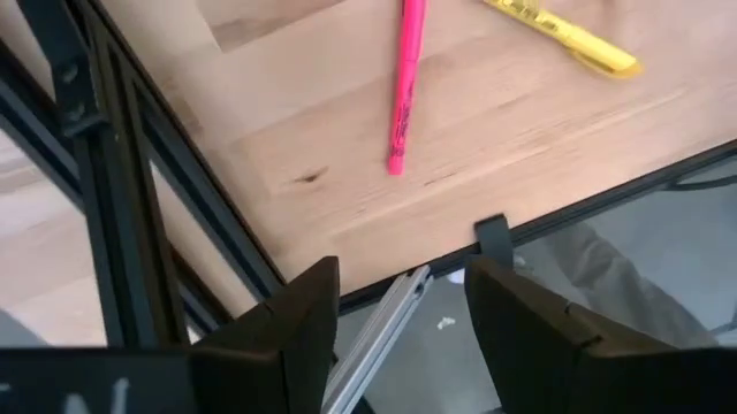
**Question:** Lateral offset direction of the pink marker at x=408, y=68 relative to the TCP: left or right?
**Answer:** right

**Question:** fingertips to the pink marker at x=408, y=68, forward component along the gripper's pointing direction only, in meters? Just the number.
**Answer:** 0.14

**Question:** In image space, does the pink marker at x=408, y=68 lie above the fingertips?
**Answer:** Yes

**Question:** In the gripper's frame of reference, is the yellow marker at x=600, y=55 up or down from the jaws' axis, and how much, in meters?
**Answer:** 0.07 up

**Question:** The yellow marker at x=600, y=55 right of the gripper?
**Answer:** Yes

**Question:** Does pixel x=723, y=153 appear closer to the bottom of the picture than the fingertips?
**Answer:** No

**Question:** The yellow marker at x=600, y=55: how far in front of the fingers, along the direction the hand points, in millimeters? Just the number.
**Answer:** 157

